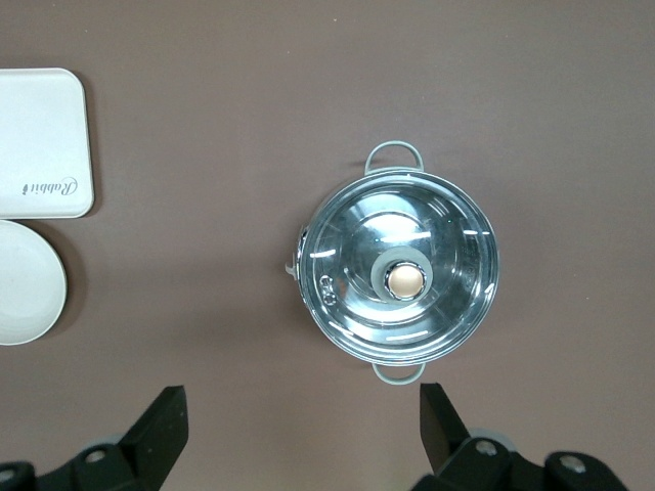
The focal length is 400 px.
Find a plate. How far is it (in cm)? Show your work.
Position in the image: (33, 276)
Edge pixels: (33, 231), (33, 340)
Size in pixels = 340 − 231 = 109 px
Real size ≈ 17.3 cm
Distance = focal length × real size / size in pixels = 400 × 17.3 / 109 = 63.5 cm
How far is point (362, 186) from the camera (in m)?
0.478
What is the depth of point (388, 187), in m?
0.509
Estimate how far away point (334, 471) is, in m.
0.658
